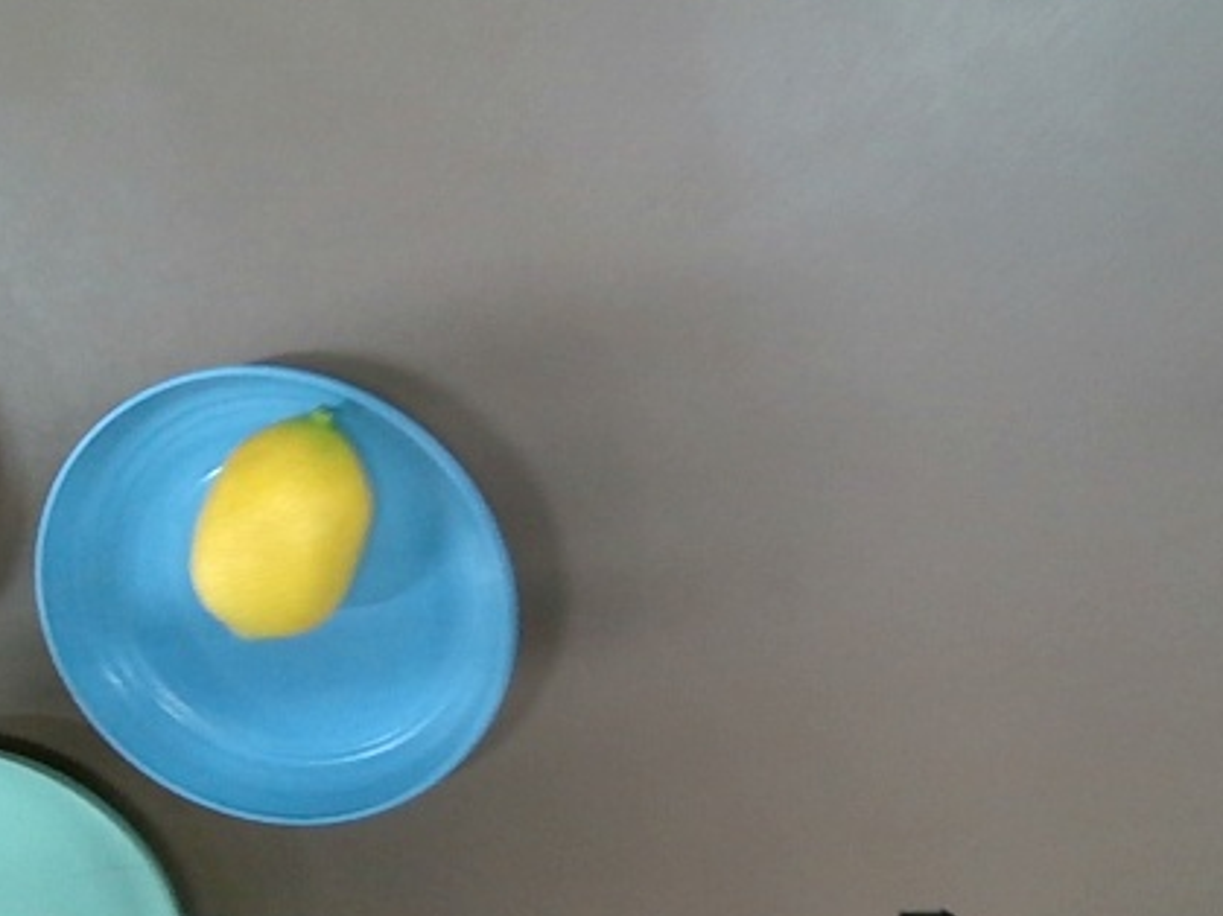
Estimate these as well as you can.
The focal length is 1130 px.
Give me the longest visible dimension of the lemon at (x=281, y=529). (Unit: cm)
9.2 cm

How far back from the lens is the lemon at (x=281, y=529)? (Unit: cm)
41.6 cm

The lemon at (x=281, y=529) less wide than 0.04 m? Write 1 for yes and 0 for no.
0

